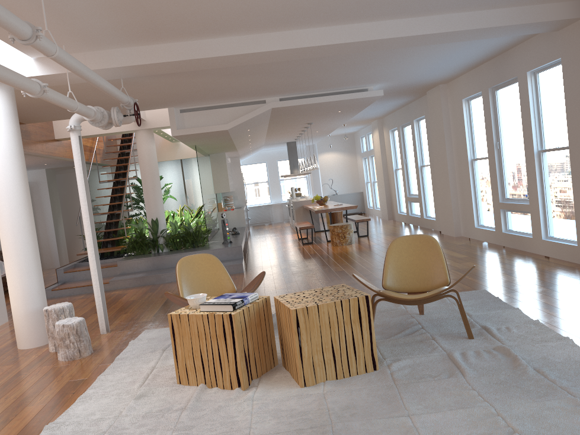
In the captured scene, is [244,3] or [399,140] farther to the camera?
[399,140]

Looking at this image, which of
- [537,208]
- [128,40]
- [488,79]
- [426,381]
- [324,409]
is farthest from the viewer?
[488,79]

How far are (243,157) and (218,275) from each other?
38.9ft

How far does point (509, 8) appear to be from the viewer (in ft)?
17.4

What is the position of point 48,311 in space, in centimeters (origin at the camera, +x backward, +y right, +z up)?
(-500, -230, -89)

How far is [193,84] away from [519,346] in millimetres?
4884

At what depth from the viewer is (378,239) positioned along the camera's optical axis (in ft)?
34.2

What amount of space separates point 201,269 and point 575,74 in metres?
4.45

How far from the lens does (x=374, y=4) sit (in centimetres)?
467

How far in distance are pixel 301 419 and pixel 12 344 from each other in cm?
392

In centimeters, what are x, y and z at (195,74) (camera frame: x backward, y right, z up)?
(-615, -111, 167)

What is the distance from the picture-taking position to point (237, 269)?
8.32m

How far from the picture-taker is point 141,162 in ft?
30.7

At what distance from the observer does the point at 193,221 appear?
10158 mm

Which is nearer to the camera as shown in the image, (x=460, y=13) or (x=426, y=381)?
(x=426, y=381)

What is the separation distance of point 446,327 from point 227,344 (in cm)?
186

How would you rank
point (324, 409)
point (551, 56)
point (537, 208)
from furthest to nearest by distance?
point (537, 208)
point (551, 56)
point (324, 409)

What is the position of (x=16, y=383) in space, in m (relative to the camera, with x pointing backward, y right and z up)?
(-4.19, -2.17, -1.32)

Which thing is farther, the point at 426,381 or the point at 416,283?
the point at 416,283

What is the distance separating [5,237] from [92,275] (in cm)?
90

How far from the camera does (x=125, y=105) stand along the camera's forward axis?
5.71 meters

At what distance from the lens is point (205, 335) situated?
3.53 m

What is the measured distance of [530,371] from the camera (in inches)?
124
